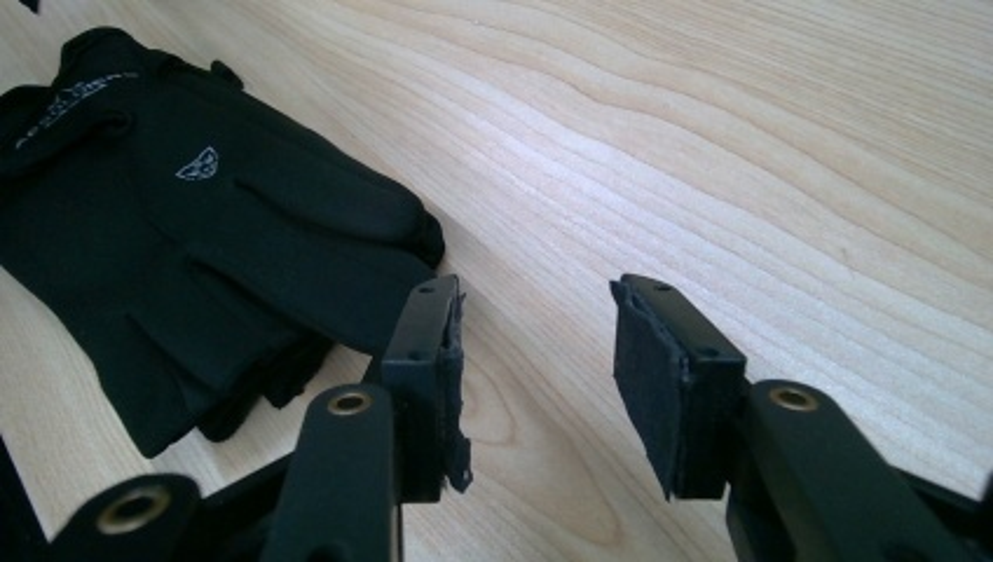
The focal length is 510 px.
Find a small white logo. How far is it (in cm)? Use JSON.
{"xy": [197, 169], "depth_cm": 16.2}
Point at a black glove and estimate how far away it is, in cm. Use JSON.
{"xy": [218, 249], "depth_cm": 14.8}
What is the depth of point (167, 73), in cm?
19.5
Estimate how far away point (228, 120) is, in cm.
17.3
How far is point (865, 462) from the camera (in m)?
0.057
